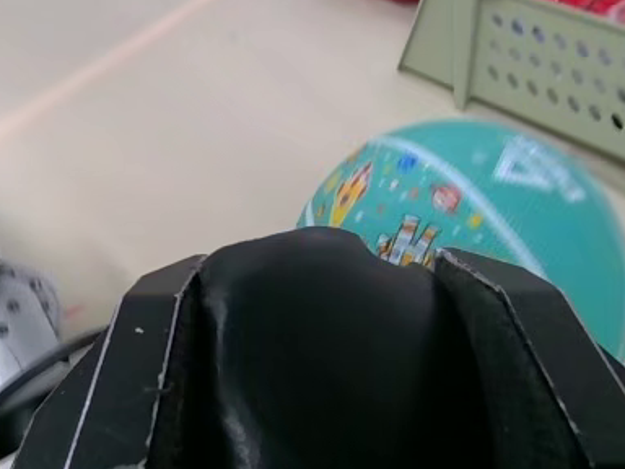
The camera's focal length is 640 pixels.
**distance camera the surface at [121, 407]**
5.9 cm

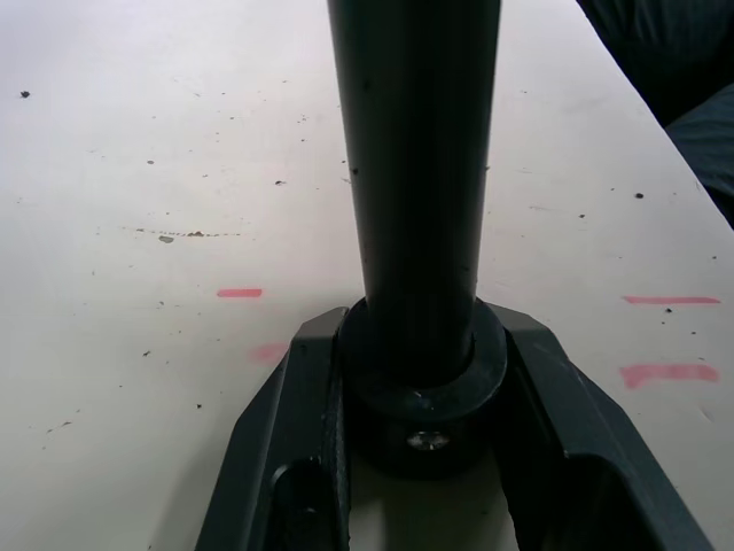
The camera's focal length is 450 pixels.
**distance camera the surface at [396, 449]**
7.1 cm

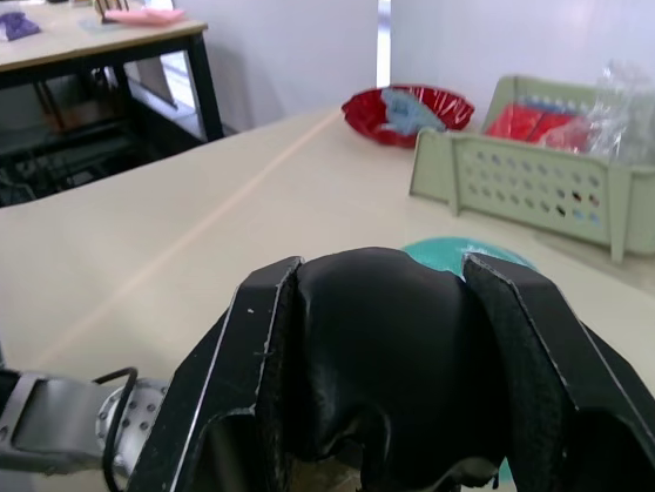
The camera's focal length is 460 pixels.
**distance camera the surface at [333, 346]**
7.1 cm

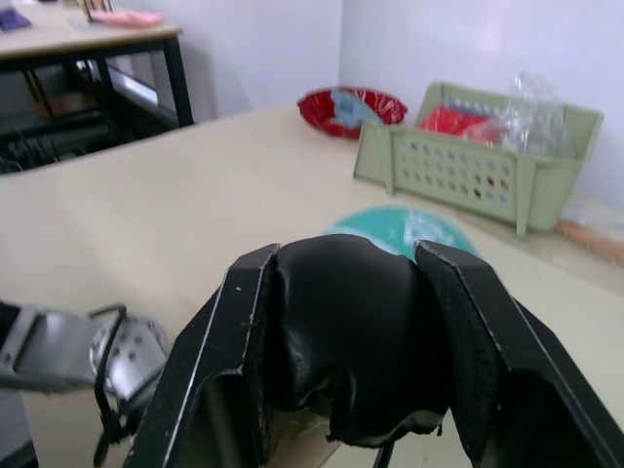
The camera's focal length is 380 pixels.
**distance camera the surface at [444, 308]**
7.5 cm

